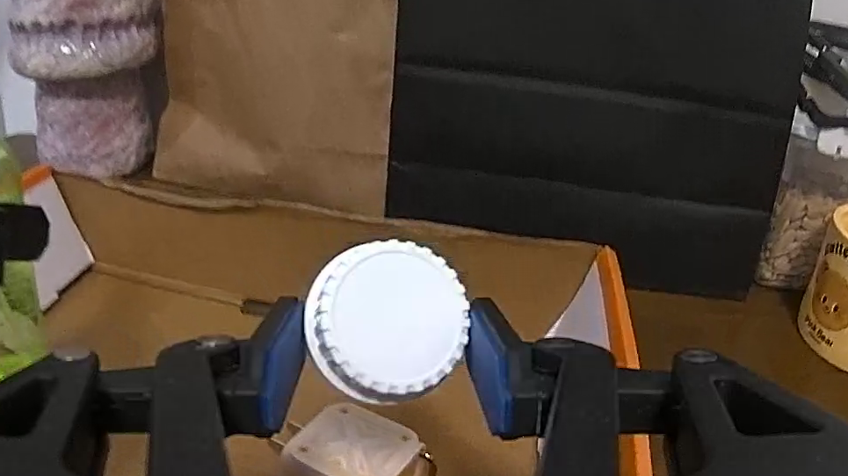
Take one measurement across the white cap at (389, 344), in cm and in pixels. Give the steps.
Physical size ≈ 3.6 cm
Edge pixels: (377, 241), (397, 401)
Size in the image = sqrt((397 - 377)^2 + (401 - 241)^2) = 161 px
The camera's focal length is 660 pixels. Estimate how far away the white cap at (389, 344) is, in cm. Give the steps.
Distance = focal length * physical size / size in the image = 660 * 3.6 / 161 = 14.8 cm
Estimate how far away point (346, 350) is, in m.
0.134
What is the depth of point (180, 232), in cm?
36.6
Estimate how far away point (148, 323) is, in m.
0.348
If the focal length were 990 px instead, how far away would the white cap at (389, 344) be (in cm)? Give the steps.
Distance = focal length * physical size / size in the image = 990 * 3.6 / 161 = 22.1 cm
